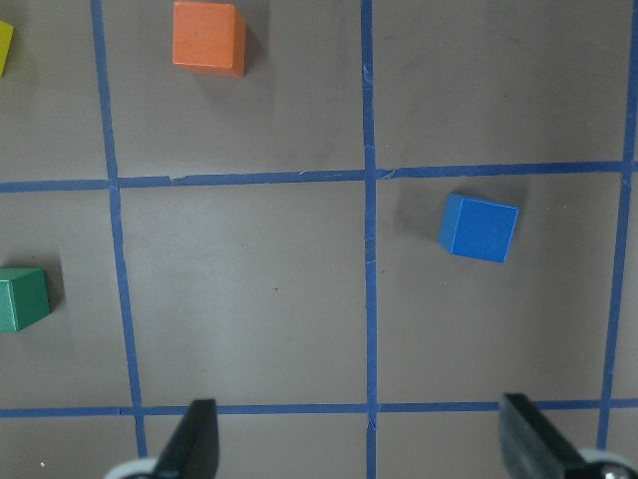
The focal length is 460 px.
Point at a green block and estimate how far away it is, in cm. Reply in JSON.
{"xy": [23, 284], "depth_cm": 43.1}
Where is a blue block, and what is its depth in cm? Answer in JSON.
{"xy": [477, 227], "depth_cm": 39.1}
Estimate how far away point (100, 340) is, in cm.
47.4
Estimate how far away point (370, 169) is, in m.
0.434
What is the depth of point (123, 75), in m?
0.426
